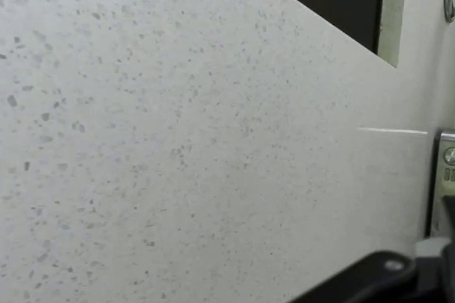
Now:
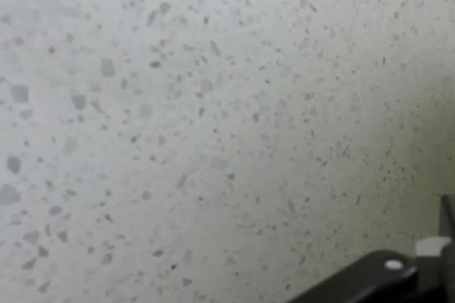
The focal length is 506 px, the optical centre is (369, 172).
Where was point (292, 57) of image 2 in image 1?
out of view
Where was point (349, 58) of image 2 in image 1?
out of view
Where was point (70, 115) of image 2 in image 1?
out of view
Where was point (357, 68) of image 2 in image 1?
out of view
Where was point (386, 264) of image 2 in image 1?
on the gripper
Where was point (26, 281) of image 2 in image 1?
out of view
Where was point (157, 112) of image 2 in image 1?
out of view
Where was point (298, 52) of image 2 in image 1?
out of view
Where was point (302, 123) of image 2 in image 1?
out of view
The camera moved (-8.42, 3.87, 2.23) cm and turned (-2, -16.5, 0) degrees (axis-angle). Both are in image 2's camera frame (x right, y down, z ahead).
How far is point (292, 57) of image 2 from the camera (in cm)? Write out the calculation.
Same point in image 1: out of view, so can't triangulate
Depth by eye ≈ 17.7 cm
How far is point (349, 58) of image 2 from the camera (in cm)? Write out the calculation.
Same point in image 1: out of view, so can't triangulate
Depth by eye ≈ 20.4 cm
